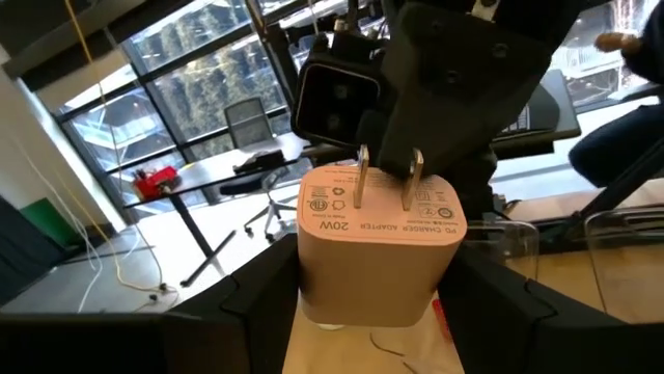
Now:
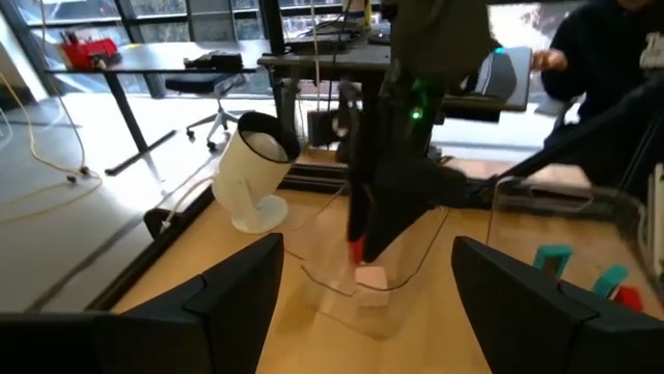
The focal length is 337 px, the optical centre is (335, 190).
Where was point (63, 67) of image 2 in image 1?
[137, 199]
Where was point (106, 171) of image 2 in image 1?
[181, 283]
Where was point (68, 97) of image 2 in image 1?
[142, 222]
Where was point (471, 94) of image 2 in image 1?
[516, 131]
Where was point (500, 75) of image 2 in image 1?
[540, 106]
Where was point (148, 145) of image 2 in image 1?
[214, 250]
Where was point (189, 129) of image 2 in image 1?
[246, 226]
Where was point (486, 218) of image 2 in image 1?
[585, 261]
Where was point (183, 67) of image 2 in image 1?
[233, 174]
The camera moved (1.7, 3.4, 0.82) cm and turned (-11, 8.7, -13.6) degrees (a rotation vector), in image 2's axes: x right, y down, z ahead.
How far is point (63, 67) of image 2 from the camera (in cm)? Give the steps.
Match in image 1: (137, 199)
Lens distortion: small
With the camera's turn undone = (137, 199) rotated by (11, -8.7, 13.6) degrees = (66, 71)
Shift in y = 71 - 67 = 4 px, too small to triangulate
Depth ≈ 216.3 cm
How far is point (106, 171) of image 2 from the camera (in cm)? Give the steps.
Match in image 1: (181, 283)
Lens distortion: small
With the camera's turn undone = (181, 283) rotated by (11, -8.7, 13.6) degrees = (108, 175)
Shift in y = 175 - 171 = 4 px, too small to triangulate
Depth ≈ 255.1 cm
